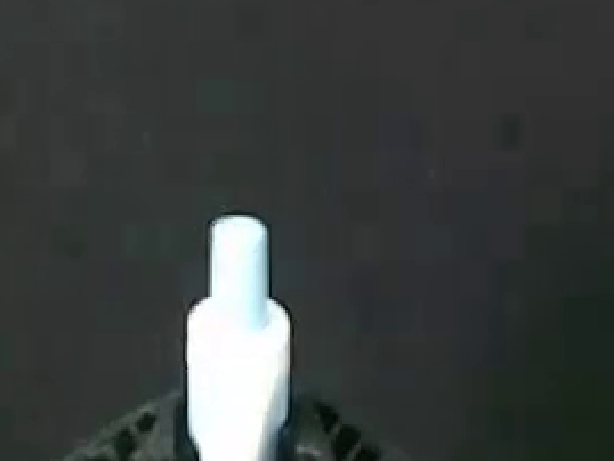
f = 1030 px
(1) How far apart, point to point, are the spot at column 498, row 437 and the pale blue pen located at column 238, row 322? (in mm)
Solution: 106 mm
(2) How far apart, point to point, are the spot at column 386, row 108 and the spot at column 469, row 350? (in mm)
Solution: 63 mm
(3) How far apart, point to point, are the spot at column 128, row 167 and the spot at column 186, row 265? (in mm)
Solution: 30 mm
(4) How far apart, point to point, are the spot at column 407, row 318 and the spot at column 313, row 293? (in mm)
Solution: 22 mm
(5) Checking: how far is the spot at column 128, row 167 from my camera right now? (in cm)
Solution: 24.8 cm
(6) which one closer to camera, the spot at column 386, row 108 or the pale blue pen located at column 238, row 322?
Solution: the pale blue pen located at column 238, row 322
